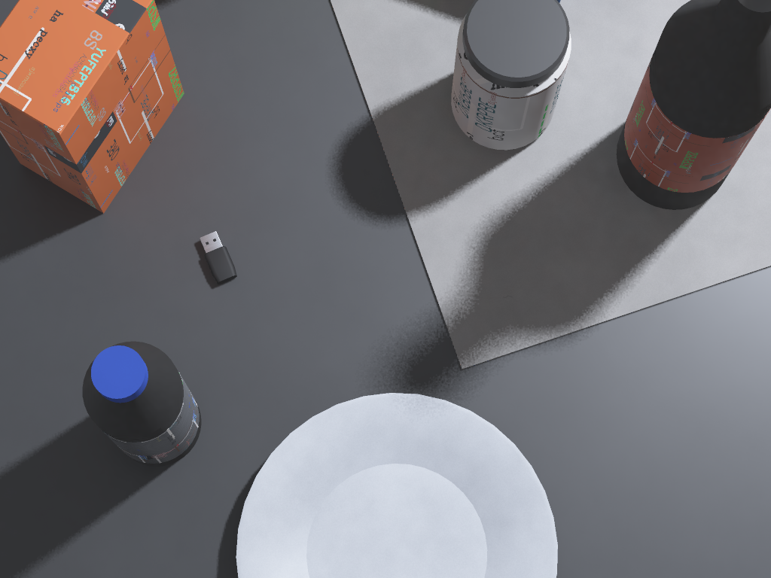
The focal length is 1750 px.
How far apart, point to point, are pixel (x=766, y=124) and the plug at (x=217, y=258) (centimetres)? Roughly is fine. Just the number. 38
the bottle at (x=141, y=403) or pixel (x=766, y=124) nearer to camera bottle at (x=141, y=403)
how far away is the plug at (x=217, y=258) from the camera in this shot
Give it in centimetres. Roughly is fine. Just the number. 116
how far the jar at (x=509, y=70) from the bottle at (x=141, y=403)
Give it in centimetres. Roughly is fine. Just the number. 30
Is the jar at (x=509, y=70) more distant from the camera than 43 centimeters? Yes
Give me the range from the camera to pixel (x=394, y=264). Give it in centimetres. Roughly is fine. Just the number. 116
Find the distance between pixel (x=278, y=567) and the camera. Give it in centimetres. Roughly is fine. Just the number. 111
